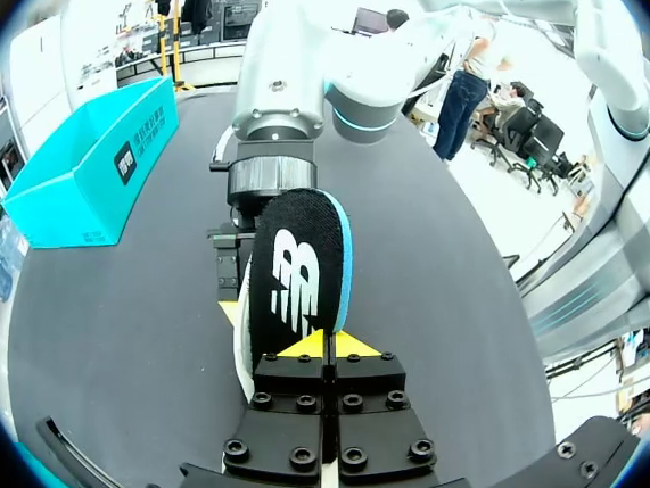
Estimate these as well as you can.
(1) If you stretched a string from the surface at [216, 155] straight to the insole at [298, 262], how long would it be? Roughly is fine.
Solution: 0.17m
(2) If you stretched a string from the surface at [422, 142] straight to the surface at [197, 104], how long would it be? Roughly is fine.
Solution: 0.66m
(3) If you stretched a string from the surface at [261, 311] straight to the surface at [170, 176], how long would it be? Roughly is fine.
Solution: 0.37m
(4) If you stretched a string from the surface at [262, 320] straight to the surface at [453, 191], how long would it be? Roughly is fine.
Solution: 0.48m
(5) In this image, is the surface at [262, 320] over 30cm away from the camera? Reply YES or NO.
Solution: NO
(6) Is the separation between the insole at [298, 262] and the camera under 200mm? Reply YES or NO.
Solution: YES
